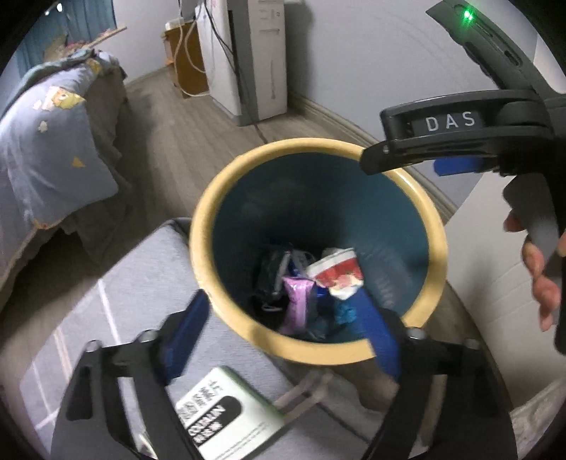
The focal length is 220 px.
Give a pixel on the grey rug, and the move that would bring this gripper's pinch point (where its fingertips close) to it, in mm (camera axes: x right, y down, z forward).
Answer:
(142, 276), offset (-157, 13, 72)

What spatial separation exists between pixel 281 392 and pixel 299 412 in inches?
0.96

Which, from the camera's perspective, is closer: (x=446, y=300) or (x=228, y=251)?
(x=228, y=251)

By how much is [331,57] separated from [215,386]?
2.750 ft

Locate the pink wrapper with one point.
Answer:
(298, 304)

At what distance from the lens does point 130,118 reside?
1027mm

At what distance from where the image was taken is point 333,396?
141 millimetres

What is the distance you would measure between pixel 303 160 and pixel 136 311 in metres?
0.275

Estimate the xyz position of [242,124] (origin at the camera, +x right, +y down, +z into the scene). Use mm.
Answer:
(-163, -440, 791)

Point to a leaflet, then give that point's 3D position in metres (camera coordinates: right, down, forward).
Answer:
[219,414], at (-0.049, 0.138, 0.119)

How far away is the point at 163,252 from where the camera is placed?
21.8 cm

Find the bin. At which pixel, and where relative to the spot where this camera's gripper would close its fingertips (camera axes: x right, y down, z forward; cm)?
[226,198], offset (-6.2, -7.4, 10.4)

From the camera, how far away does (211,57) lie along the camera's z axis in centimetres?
64.5

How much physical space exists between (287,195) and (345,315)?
23.7 cm

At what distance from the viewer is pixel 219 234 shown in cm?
22.0

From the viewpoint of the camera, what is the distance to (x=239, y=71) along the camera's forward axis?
599mm

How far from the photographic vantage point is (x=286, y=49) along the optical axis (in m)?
0.665

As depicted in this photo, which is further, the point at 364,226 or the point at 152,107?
the point at 152,107

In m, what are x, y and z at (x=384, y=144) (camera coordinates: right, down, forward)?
(0.058, -0.051, 0.108)

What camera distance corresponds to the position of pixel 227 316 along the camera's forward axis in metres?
0.150

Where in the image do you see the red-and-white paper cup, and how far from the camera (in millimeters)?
(338, 271), 360 millimeters

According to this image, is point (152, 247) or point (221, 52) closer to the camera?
point (152, 247)
